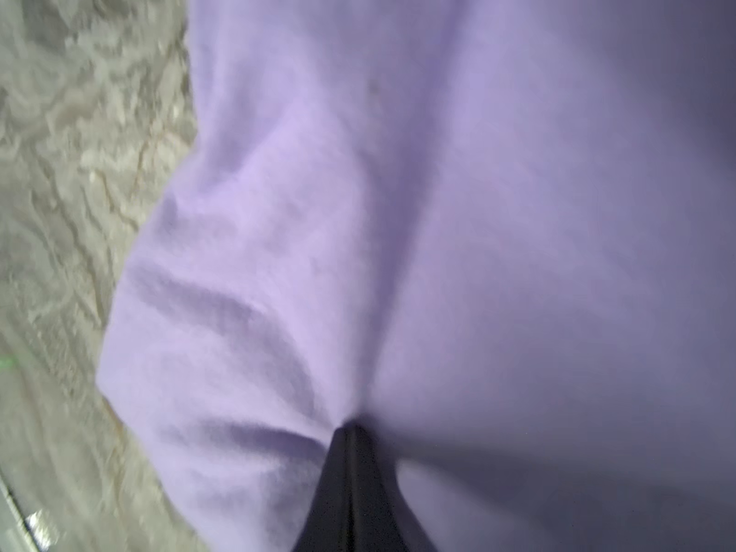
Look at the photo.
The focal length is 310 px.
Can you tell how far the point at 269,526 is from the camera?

About 10.7 centimeters

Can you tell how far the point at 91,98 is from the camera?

About 14.2 centimeters

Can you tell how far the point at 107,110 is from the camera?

About 13.8 centimeters

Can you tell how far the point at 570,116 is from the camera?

About 6.8 centimeters

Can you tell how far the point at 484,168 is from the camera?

About 7.0 centimeters

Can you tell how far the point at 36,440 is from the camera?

About 20.3 centimeters

